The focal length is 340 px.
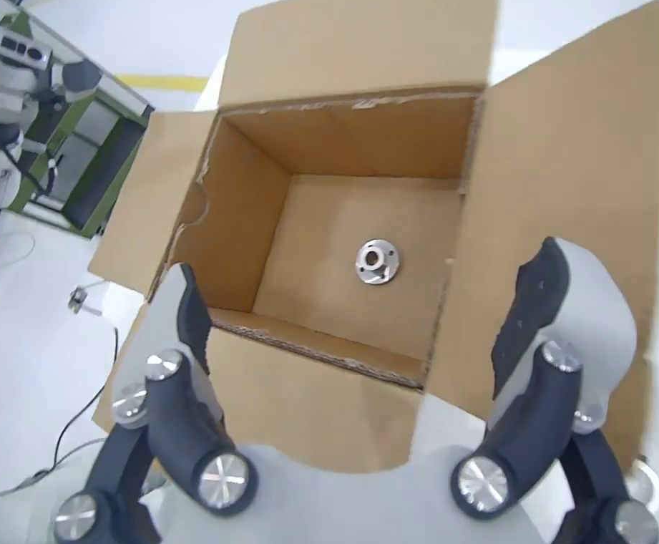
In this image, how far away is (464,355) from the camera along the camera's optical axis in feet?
0.686

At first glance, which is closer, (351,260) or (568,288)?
(568,288)

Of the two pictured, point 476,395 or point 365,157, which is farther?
point 365,157

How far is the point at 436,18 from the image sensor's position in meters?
0.259

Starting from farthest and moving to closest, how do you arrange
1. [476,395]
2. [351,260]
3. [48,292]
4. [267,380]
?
1. [48,292]
2. [351,260]
3. [267,380]
4. [476,395]

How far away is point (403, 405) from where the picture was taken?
225 millimetres

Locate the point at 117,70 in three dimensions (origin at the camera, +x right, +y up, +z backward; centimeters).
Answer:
(-143.4, 134.5, -225.4)

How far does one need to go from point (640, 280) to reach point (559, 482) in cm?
27.6

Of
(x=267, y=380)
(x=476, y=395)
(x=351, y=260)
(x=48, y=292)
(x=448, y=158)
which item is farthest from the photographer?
(x=48, y=292)

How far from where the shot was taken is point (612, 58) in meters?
0.149

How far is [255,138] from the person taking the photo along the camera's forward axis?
17.00 inches

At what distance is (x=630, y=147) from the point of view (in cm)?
13.6

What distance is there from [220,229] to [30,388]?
6.742 ft

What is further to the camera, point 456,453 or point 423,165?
point 423,165

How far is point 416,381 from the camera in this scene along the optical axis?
0.794 feet

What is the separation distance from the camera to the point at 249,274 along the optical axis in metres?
0.487

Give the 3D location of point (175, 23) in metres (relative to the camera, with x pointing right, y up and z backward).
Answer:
(-1.021, 1.615, -2.139)

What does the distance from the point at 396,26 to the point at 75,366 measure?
2011 millimetres

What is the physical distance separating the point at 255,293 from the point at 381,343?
0.665 ft

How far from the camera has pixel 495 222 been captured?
0.207 meters

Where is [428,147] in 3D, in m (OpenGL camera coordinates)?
(0.102, 0.132, -0.346)

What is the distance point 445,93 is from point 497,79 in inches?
9.03

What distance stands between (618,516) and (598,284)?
49mm
